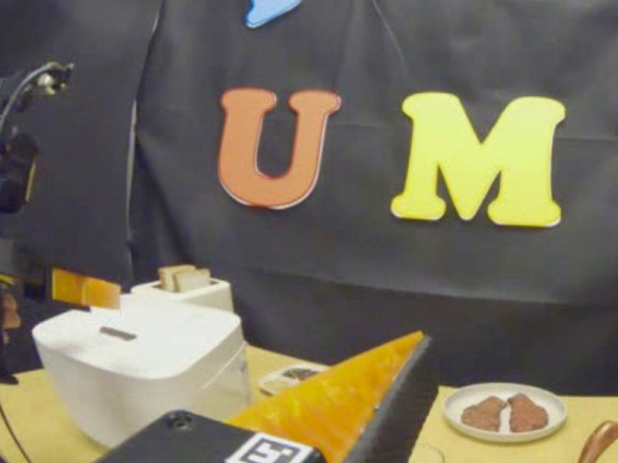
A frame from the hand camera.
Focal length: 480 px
Prompt: Please report the distance between the lens and point (247,88). Use meters. Just the number.
Response: 1.145

Prompt: If I'm looking through this camera, how far away is point (469,62), in meters? Just the number.
Response: 0.909

Prompt: distance camera point (259,28)
Use meters. Just the number.
Response: 1.141

Prompt: Estimate depth: point (392,305). Use meters. Just the number.
Response: 0.977

Prompt: Point (311,460) is how far from the camera, in meters? Just the number.
Response: 0.087

